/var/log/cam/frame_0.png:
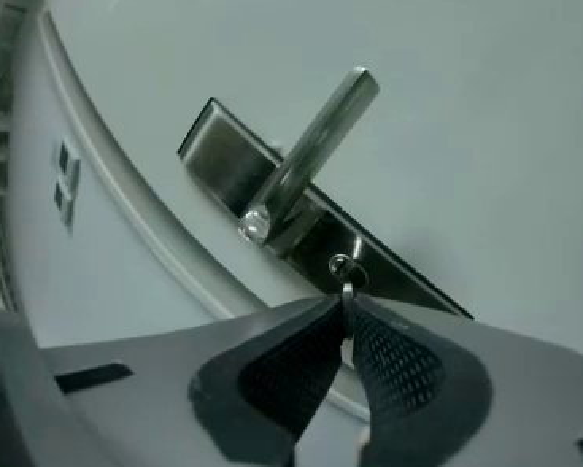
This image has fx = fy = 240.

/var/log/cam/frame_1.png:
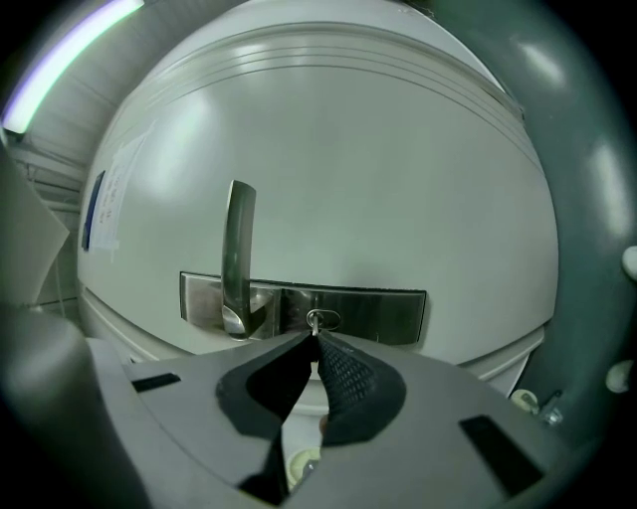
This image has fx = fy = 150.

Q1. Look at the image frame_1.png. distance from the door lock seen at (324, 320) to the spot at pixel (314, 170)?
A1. They're about 0.179 m apart.

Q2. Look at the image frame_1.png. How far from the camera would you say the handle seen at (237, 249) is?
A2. Estimated at 0.107 m.

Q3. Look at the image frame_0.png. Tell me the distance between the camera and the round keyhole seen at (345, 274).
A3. About 0.205 m.

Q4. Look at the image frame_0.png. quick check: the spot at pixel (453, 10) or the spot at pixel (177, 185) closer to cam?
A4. The spot at pixel (453, 10), by the look of it.

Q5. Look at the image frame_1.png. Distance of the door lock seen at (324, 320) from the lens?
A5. Looks like 0.158 m.

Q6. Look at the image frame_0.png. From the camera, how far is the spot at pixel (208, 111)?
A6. It's roughly 0.213 m from the lens.

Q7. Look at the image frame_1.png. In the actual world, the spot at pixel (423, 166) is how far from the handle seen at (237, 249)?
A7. About 0.259 m.

